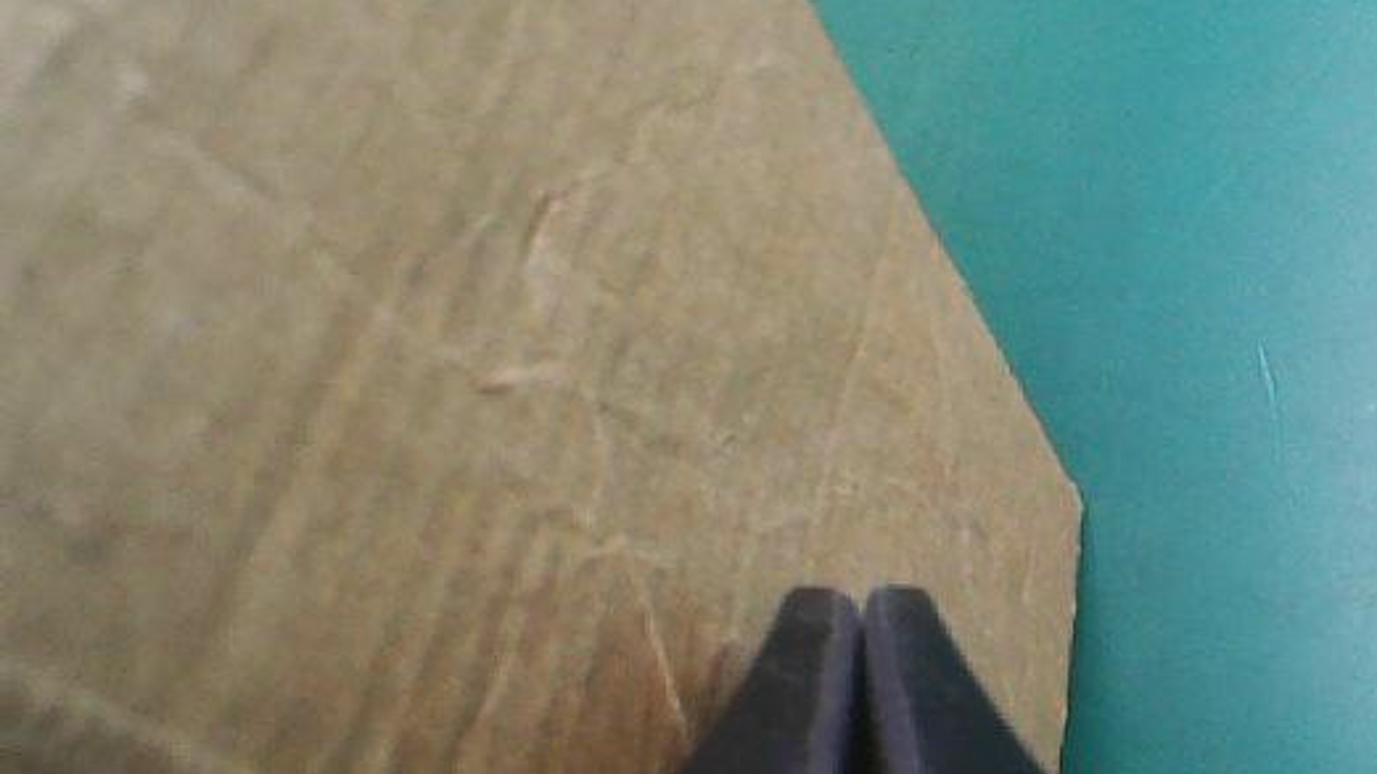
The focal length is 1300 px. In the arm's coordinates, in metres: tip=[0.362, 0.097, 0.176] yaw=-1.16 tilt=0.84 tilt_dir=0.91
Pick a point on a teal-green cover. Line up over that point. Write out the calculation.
Teal-green cover: at (1277, 83)
Spot straight below the gripper: (1164, 746)
Error right in the image ≈ 0.029 m
Error up in the image ≈ 0.116 m
Image right, in the arm's axes = (cos(yaw), sin(yaw)) = (cos(-1.16), sin(-1.16)) = (0.399, -0.917)
Image up, in the arm's axes = (-sin(yaw), cos(yaw)) = (0.917, 0.399)
Move = error right × image right + error up × image up = 0.029 × (0.399, -0.917) + 0.116 × (0.917, 0.399) = (0.118, 0.020) m
Target = tip + move = (0.362, 0.097) + (0.118, 0.020) = (0.480, 0.117) m
Distance to move = √(0.118² + 0.020²) = 0.120 m
Lined up already (within 0.02 m)? 0.120 ≥ 0.02, so no
